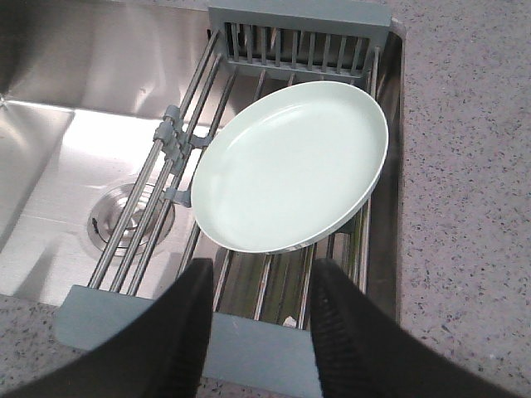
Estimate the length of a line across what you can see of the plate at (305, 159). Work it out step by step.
Actual span ≈ 17.5 cm
Edges: (198, 224), (382, 114)
Span in the image = √((382 − 198)² + (224 − 114)²) = 214 px
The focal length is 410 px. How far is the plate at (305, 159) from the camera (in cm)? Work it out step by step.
Depth = focal length × actual span / span in the image = 410 × 17.5 / 214 = 33.5 cm
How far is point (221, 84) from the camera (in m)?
0.467
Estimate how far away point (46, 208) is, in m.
0.526
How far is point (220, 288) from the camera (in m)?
0.338
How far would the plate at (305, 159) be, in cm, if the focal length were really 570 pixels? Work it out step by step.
Depth = focal length × actual span / span in the image = 570 × 17.5 / 214 = 46.6 cm
